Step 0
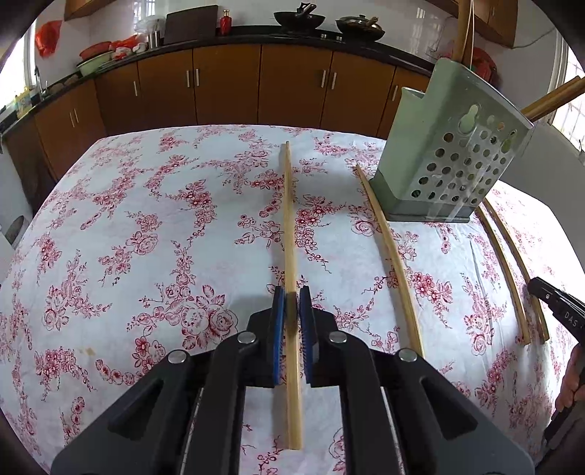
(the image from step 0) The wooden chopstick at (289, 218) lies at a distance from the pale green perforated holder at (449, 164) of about 13.4 centimeters.
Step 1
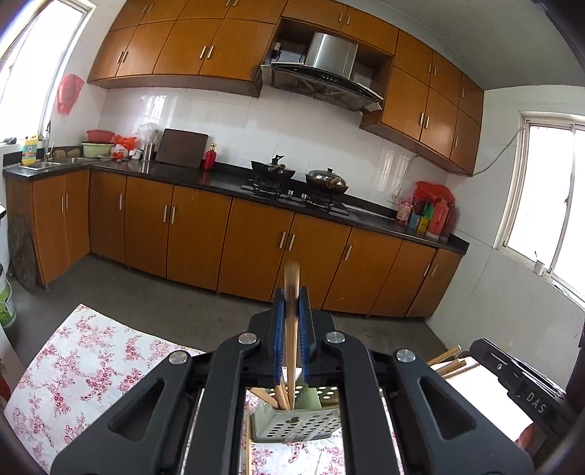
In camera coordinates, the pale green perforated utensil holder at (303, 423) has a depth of 20.3 centimeters.
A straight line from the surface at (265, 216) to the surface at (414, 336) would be 153.3 centimeters long.
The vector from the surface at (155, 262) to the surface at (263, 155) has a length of 113.2 centimeters.
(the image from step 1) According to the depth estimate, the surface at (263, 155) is 168.7 centimeters from the camera.
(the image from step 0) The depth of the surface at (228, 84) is 98.3 centimeters.
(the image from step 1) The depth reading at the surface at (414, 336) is 156.2 centimeters.
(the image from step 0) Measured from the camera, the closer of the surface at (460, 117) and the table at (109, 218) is the surface at (460, 117).
